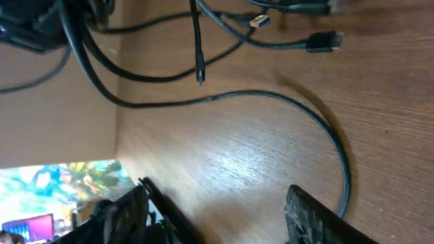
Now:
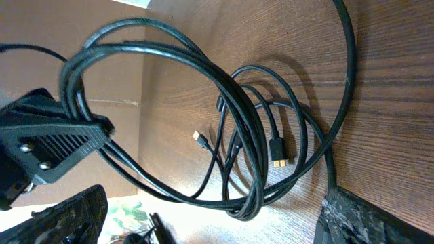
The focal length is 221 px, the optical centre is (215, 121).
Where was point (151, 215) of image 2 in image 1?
[141, 180]
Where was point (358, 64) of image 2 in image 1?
out of view
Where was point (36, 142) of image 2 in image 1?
out of view
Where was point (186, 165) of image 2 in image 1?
[202, 117]
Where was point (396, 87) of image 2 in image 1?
out of view
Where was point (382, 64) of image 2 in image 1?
out of view
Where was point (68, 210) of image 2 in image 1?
on the gripper
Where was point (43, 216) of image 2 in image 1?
on the gripper
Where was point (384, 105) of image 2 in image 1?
out of view
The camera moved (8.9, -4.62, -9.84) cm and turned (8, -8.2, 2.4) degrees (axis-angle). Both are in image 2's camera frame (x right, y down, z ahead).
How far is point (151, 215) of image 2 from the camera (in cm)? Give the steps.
Match in image 1: (141, 180)
Lens distortion: small
Corrected for the turn = (141, 180) rotated by (-8, 8.2, -2.4) degrees = (175, 214)
Parallax in x = 175 - 151 = 24 px
Pixels from centre = 175 - 215 = -40 px
Depth = (focal length · move right - pixels from centre · move ahead) / parallax = (221 · 8.9 - (-40) · (-9.84)) / 24 = (1966.9 - 393.6) / 24 = 1573.3 / 24 = 65.6 cm
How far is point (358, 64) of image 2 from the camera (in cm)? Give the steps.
Match in image 1: out of view, so can't triangulate
Estimated depth ≈ 15.8 cm
